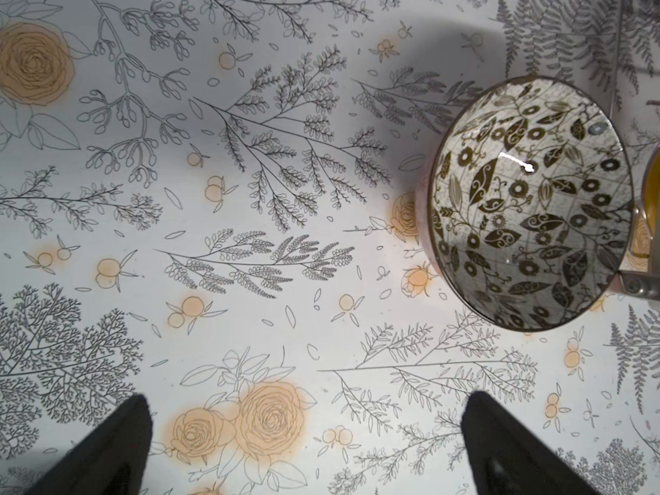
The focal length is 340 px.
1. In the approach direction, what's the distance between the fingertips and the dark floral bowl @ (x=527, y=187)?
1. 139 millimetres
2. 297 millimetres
1.
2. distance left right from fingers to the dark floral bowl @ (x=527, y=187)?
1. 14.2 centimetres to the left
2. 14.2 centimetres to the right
2.
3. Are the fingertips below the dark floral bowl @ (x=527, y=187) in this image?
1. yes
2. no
1.
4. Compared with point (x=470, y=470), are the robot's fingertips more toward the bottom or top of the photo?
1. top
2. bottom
1.
